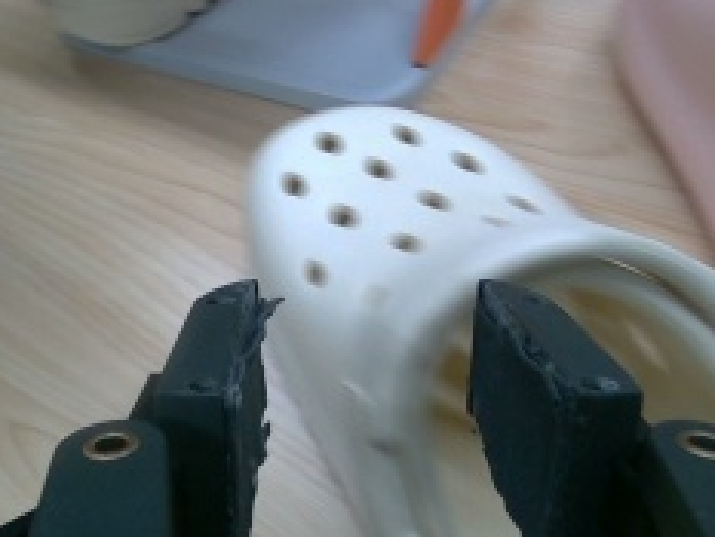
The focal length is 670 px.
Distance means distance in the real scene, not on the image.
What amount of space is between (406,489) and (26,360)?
7.76 inches

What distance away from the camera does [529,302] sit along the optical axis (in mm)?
97

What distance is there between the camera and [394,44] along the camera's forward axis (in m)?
0.324

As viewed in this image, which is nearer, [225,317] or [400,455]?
[225,317]

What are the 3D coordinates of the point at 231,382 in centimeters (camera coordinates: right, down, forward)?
(-1.5, 1.3, 7.7)

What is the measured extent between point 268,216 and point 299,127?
0.121 feet

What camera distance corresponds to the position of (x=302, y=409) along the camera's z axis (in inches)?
8.58

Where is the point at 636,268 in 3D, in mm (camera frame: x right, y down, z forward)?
(57, 0, 141)

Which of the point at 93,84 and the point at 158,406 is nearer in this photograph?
the point at 158,406

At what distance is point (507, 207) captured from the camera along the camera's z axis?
18.5 cm

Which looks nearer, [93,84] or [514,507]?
[514,507]

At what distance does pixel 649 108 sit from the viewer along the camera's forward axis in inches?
10.74

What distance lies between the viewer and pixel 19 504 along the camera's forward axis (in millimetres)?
222

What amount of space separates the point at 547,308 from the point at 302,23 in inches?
11.50

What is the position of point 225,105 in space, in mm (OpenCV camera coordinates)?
(-67, -82, 336)

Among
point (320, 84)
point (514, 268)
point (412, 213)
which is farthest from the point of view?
point (320, 84)

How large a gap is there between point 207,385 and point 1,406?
0.702ft

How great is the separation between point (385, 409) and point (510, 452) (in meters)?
0.036

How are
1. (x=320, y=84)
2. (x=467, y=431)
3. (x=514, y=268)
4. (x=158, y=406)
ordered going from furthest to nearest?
(x=320, y=84)
(x=467, y=431)
(x=514, y=268)
(x=158, y=406)

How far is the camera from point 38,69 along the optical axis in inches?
15.13

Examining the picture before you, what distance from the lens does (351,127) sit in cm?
21.4

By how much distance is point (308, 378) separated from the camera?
0.593 ft

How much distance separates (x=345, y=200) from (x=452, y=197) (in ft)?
0.099
